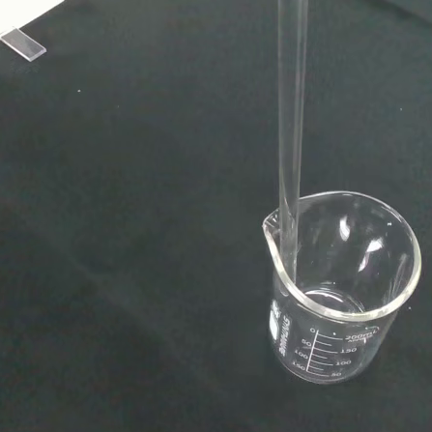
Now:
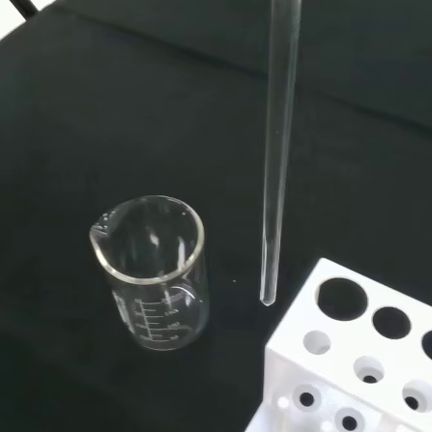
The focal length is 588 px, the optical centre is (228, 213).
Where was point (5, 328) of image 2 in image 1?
[123, 308]
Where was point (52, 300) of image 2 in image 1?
[181, 284]
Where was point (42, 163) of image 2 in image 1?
[182, 108]
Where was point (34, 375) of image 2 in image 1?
[153, 378]
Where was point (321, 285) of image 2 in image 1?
out of view
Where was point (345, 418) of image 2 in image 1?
out of view
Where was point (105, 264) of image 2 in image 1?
[285, 278]
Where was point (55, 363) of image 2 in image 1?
[179, 368]
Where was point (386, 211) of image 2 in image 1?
out of view
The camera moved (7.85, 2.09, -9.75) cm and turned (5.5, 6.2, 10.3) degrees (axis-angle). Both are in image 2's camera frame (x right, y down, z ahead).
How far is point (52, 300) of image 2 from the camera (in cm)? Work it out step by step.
Match in image 1: (181, 284)
Lens distortion: small
Corrected for the turn = (181, 284) rotated by (-5.5, -6.2, -10.3) degrees = (134, 357)
Parallax in x = 134 - 52 = 82 px
Pixels from centre = 134 - 228 = -94 px
Depth = (focal length · move right - pixels from centre · move ahead) / parallax = (588 · 7.85 - (-94) · (-9.75)) / 82 = (4615.8 - 916.5) / 82 = 3699.3 / 82 = 45.1 cm
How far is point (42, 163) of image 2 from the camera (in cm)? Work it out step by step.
Match in image 1: (182, 108)
Lens distortion: small
Corrected for the turn = (182, 108) rotated by (-5.5, -6.2, -10.3) degrees = (105, 180)
Parallax in x = 105 - 42 = 63 px
Pixels from centre = 105 - 228 = -123 px
Depth = (focal length · move right - pixels from centre · move ahead) / parallax = (588 · 7.85 - (-123) · (-9.75)) / 63 = (4615.8 - 1199.25) / 63 = 3416.55 / 63 = 54.2 cm
